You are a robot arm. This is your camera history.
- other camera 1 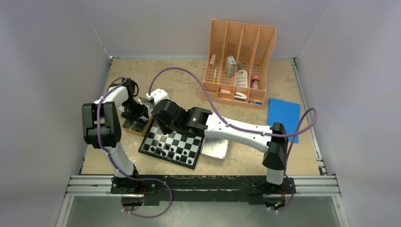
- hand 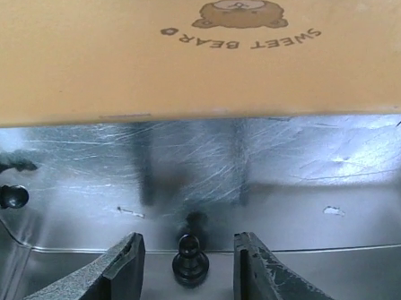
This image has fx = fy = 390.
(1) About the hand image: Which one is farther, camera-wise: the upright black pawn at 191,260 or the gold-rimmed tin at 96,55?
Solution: The upright black pawn.
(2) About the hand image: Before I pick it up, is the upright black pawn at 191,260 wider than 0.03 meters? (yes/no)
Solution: No.
